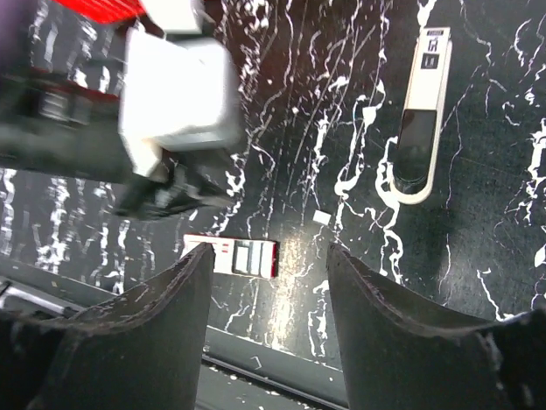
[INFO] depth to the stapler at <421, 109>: 275 mm
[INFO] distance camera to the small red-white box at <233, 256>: 378 mm
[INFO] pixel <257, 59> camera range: 401 mm
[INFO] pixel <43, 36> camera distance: 572 mm
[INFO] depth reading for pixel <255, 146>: 391 mm
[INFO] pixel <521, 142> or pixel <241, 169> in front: pixel <521, 142>
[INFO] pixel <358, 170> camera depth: 342 mm
